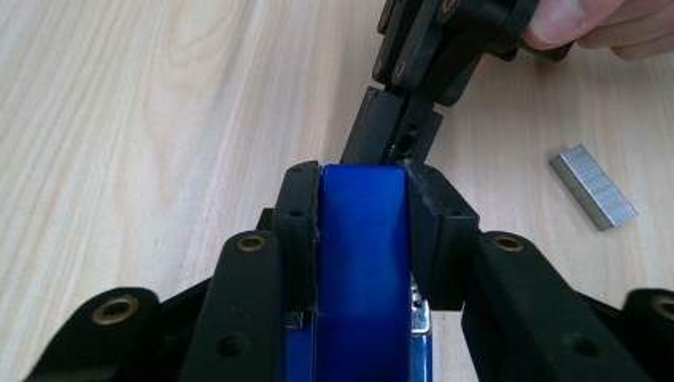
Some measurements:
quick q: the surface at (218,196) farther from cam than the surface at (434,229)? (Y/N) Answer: Y
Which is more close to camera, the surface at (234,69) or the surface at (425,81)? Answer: The surface at (425,81)
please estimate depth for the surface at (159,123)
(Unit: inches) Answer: 6.5 in
